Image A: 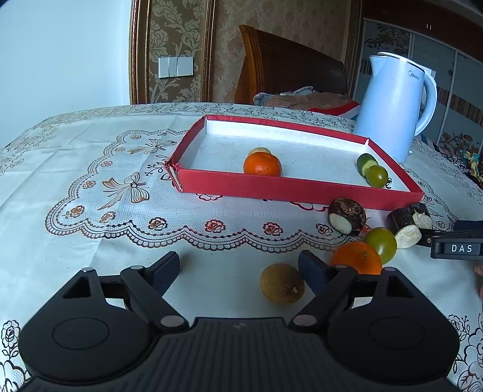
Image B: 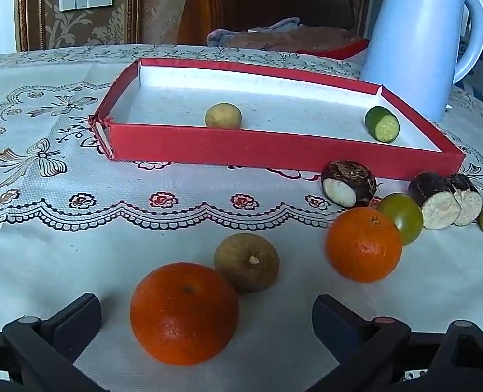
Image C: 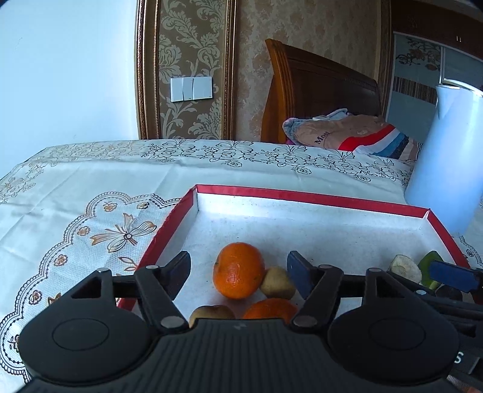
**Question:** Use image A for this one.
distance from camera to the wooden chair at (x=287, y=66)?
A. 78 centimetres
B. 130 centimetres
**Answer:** B. 130 centimetres

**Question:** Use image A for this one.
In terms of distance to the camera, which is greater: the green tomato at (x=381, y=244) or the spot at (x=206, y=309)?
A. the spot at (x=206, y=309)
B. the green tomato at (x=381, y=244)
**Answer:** B. the green tomato at (x=381, y=244)

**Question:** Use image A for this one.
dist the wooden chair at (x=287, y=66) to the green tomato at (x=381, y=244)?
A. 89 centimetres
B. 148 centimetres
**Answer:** B. 148 centimetres

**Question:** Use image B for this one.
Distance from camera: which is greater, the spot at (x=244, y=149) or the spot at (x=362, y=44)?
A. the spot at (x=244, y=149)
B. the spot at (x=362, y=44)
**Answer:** B. the spot at (x=362, y=44)

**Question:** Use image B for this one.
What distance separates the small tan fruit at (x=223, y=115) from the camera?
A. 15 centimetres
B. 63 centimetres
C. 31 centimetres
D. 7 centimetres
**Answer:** C. 31 centimetres

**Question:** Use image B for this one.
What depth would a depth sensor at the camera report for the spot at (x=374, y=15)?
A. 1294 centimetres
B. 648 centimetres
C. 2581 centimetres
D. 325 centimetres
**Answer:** D. 325 centimetres

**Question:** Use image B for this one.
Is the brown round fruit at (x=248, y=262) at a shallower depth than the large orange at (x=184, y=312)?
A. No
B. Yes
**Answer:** A. No

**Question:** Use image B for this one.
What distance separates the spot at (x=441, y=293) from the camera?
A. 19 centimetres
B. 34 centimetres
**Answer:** A. 19 centimetres

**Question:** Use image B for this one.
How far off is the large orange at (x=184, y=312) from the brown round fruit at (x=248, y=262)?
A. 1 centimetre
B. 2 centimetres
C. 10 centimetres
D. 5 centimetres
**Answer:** D. 5 centimetres

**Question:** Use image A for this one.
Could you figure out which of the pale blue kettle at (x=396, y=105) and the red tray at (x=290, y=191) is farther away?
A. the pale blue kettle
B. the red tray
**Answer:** A. the pale blue kettle

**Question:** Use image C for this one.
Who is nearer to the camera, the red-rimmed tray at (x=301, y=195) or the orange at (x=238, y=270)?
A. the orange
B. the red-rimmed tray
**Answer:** A. the orange

